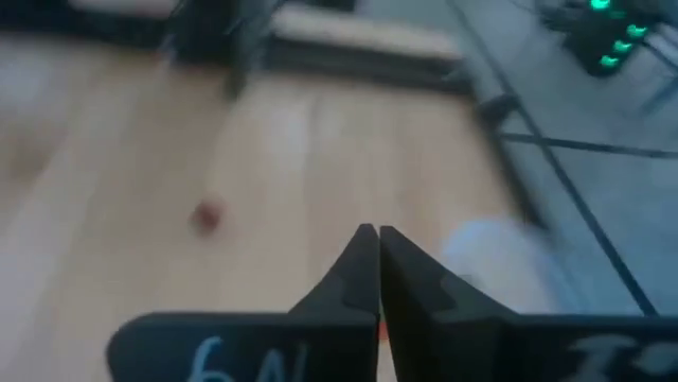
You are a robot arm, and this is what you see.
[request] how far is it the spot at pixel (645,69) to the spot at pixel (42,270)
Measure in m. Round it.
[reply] 3.49m
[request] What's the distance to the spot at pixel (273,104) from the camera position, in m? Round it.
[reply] 0.42m
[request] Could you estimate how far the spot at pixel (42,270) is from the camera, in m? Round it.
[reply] 0.25m
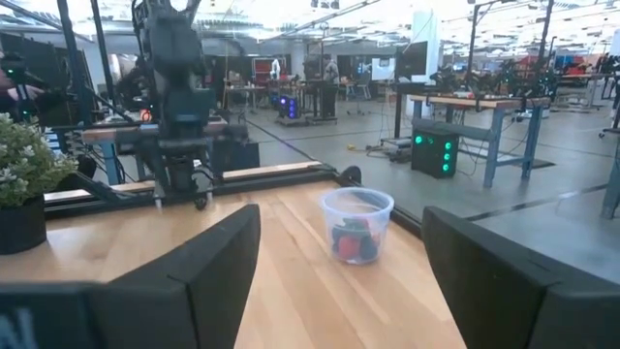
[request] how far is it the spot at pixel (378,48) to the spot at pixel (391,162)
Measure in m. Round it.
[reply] 2.19m
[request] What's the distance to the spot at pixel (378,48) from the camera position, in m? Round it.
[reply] 4.97m
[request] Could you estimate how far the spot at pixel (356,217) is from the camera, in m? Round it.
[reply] 0.41m
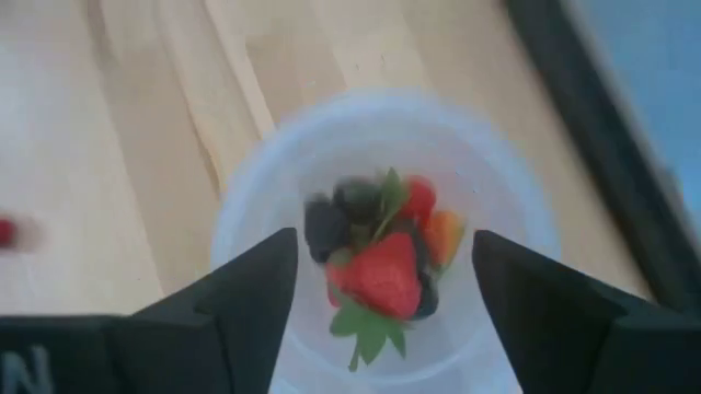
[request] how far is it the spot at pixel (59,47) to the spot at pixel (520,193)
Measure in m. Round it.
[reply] 0.28m
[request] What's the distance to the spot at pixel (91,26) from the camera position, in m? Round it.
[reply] 0.22m
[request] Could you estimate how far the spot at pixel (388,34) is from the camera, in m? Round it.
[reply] 0.20m
